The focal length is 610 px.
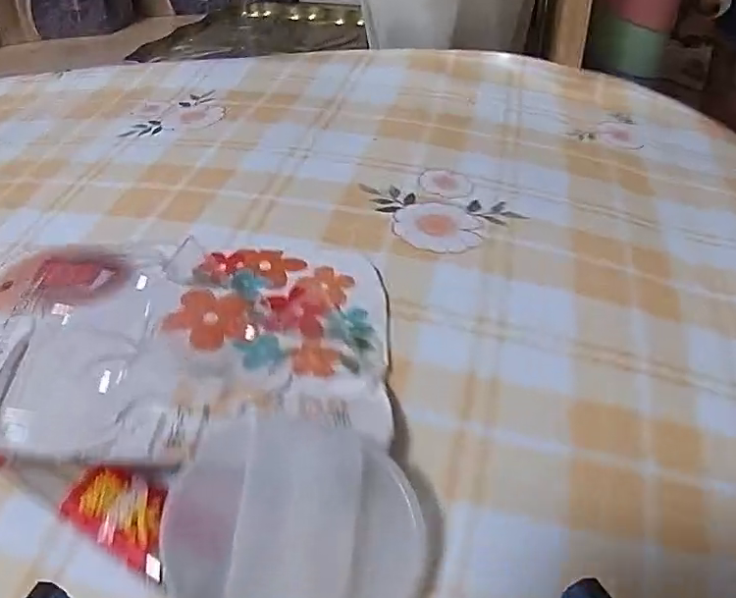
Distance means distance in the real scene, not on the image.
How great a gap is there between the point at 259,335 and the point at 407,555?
0.091m

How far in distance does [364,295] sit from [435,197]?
8.0 cm

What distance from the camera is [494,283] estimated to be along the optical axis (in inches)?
9.28

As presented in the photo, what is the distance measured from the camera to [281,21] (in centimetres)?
60.3

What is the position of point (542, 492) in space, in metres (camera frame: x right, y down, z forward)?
(0.052, 0.055, 0.166)

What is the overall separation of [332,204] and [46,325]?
5.30 inches

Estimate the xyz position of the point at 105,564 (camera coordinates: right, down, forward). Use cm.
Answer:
(-7.2, 7.0, 14.2)

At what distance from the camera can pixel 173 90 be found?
1.251 ft

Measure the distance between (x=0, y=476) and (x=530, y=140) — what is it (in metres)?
0.311

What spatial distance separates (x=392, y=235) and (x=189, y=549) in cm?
16.0

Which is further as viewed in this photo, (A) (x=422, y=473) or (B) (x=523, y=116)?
(B) (x=523, y=116)

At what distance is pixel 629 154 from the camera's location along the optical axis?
0.339 m

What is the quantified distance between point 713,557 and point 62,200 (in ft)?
1.042

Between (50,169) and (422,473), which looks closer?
(422,473)

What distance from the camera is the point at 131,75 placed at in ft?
1.347

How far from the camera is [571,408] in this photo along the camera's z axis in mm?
190

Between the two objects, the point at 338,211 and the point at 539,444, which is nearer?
the point at 539,444

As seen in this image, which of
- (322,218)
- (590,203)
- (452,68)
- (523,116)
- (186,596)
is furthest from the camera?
(452,68)

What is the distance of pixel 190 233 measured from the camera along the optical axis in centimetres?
25.3

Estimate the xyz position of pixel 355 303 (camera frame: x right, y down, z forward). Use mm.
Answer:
(-4, 2, 222)

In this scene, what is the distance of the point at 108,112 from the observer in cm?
36.0

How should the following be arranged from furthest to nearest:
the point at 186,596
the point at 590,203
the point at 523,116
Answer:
the point at 523,116, the point at 590,203, the point at 186,596

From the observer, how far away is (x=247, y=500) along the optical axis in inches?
5.53
